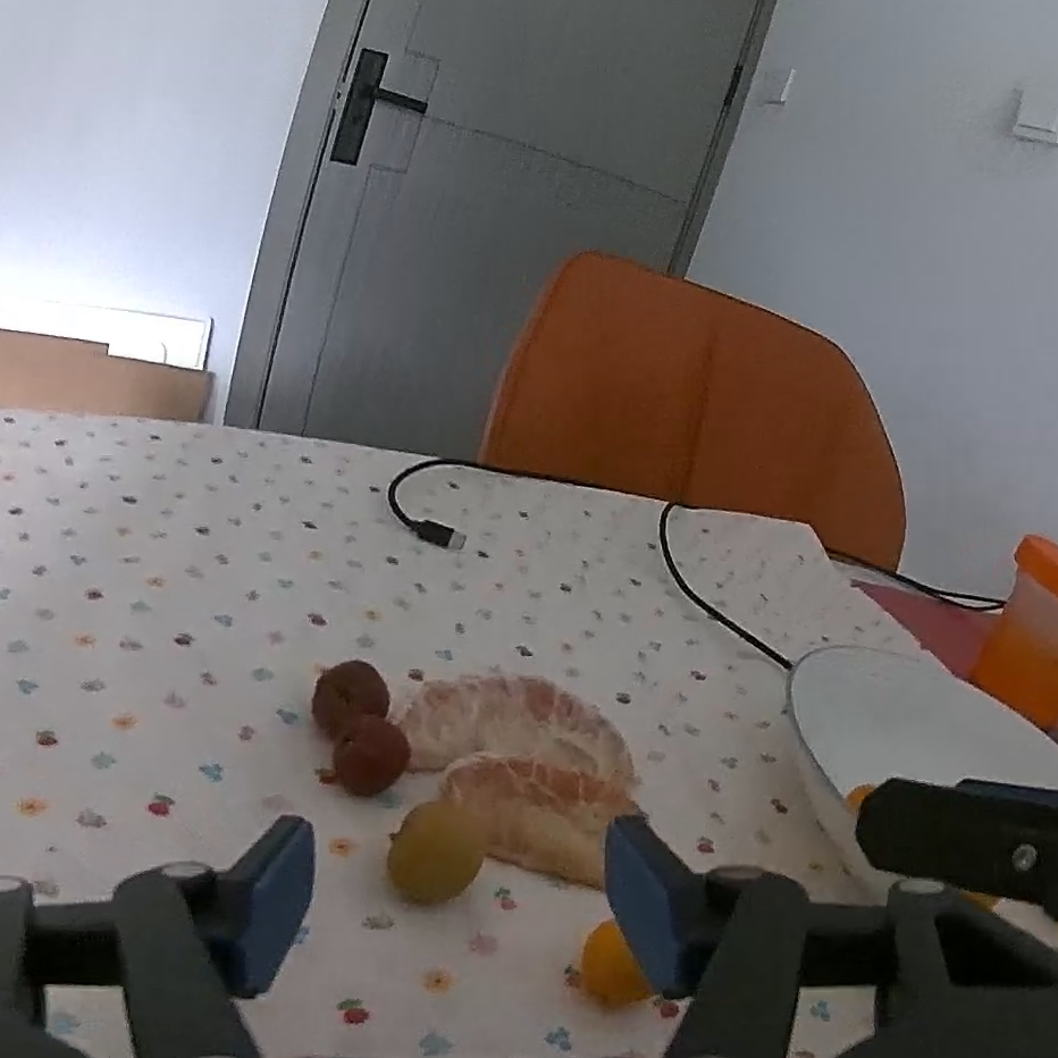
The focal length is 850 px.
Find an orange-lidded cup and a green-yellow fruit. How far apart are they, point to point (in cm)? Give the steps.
Orange-lidded cup: at (1054, 631), depth ≈ 45.4 cm
Green-yellow fruit: at (435, 853), depth ≈ 22.2 cm
Gap in the image plane ≈ 39.7 cm
Depth gap = 45.4 - 22.2 = 23.2 cm
Straight-line distance = sqrt(gap in the image plane^2 + depth gap^2) = sqrt(39.7^2 + 23.2^2) = 46.0 cm
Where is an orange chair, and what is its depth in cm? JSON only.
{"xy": [690, 399], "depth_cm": 78.3}
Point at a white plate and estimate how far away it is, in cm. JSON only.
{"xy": [883, 705], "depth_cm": 37.1}
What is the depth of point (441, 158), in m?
1.455
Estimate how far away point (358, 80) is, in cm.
132.8
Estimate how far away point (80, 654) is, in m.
0.272
